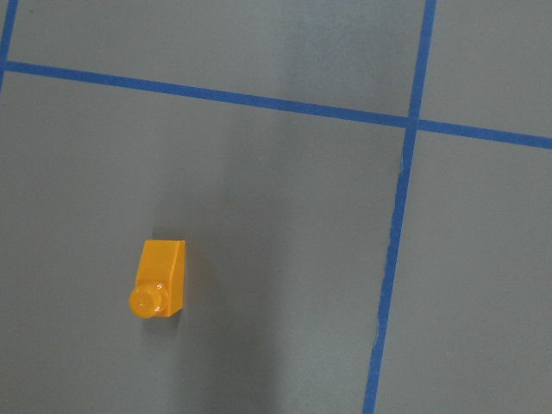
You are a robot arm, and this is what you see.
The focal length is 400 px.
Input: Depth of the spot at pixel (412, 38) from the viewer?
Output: The spot at pixel (412, 38) sits about 14.6 in away.
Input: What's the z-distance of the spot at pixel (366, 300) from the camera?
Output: The camera is 14.2 in from the spot at pixel (366, 300).
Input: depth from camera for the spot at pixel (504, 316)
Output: Approximately 13.9 in.
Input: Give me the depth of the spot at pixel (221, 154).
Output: Somewhere near 14.8 in.
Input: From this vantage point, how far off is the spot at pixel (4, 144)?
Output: Roughly 15.2 in.
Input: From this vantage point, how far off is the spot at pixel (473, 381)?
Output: Its depth is about 13.9 in.
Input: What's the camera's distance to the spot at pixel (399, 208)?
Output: About 14.3 in from the camera.
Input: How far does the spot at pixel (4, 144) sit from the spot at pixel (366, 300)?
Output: Around 14.8 in, point to point.
